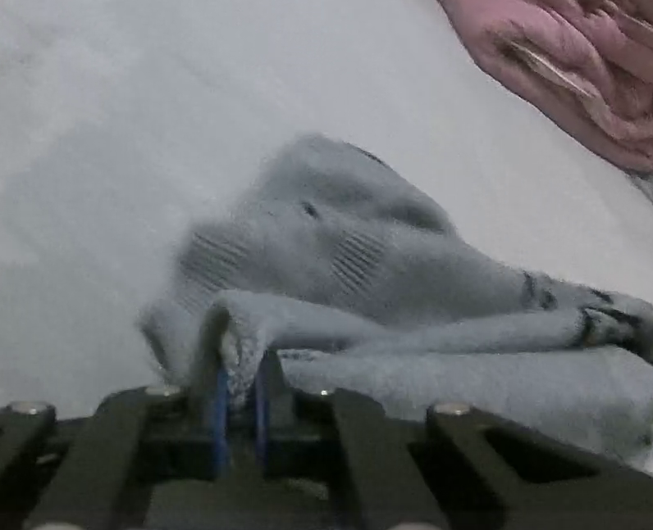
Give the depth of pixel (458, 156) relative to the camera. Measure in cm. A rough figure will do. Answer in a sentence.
I'd say 50 cm.

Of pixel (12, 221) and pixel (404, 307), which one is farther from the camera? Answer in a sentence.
My answer is pixel (404, 307).

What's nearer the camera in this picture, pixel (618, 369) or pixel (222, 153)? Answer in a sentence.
Pixel (618, 369) is nearer.

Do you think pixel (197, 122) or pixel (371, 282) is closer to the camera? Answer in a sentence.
Pixel (371, 282) is in front.

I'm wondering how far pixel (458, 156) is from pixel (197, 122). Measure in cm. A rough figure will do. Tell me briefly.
approx 27 cm

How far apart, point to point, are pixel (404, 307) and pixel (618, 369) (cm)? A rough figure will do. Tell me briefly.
About 10 cm apart.

